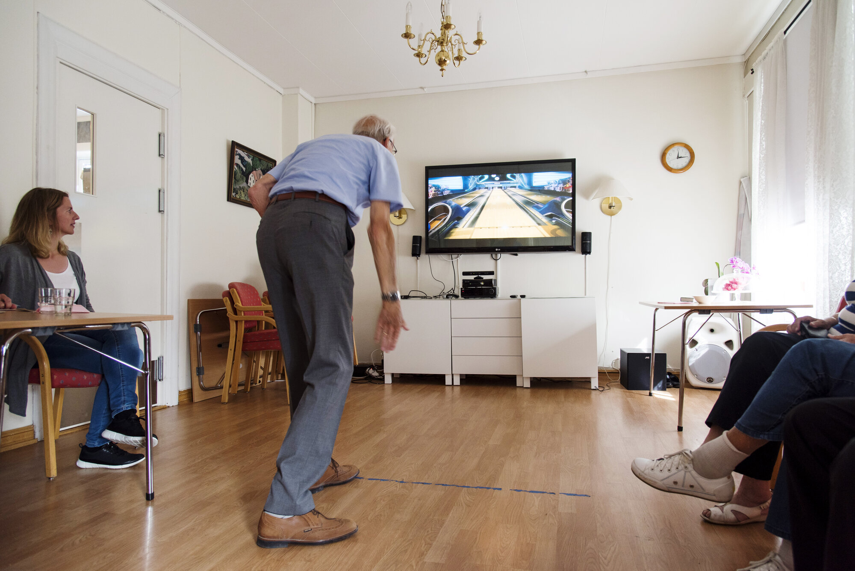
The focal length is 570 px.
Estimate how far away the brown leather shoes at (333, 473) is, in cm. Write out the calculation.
Endpoints: (308, 489), (359, 469)
Physical span ≈ 21.9 cm
Apparent span = √((359 − 308)² + (489 − 469)²) = 55 px
Depth = focal length × physical span / apparent span = 570 × 21.9 / 55 = 227.0 cm
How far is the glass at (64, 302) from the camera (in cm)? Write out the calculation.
Endpoints: (64, 288), (64, 313)
Physical span ≈ 9.6 cm
Apparent span = 313 − 288 = 25 px
Depth = focal length × physical span / apparent span = 570 × 9.6 / 25 = 218.9 cm
